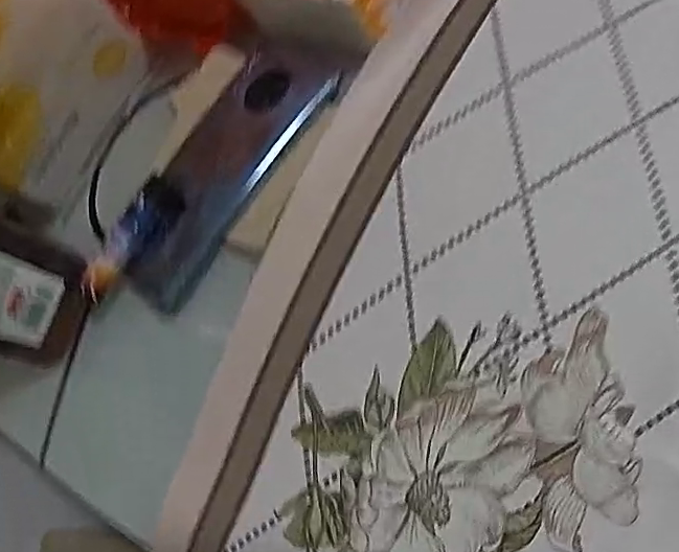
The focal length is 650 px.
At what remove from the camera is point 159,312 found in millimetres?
360

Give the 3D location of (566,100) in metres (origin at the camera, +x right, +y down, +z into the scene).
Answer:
(0.103, -0.088, 0.289)

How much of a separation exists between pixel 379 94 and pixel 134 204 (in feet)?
0.494

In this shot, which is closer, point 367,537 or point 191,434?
point 367,537

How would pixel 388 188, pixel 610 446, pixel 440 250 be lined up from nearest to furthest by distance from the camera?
pixel 610 446
pixel 440 250
pixel 388 188

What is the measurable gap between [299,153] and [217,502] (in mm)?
183

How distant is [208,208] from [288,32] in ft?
0.377

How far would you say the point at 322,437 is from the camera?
28.7 centimetres

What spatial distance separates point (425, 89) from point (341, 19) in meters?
0.060

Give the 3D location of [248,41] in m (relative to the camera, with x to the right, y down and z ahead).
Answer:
(-0.065, -0.150, 0.393)

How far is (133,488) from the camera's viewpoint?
0.334 meters

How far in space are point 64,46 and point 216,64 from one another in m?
0.103

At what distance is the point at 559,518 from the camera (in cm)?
22.9

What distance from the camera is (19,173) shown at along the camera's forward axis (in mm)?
391

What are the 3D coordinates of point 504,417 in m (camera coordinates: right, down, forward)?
(0.067, 0.058, 0.251)

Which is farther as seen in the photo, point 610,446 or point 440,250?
point 440,250

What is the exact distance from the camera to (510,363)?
25.8cm

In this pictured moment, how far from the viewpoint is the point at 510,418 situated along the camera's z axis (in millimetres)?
250

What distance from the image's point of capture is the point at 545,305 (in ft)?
0.853

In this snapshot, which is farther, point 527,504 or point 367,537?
point 367,537

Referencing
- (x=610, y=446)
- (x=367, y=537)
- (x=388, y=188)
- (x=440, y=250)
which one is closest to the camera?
(x=610, y=446)

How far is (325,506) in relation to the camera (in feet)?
0.905

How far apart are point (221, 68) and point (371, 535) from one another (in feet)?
0.962
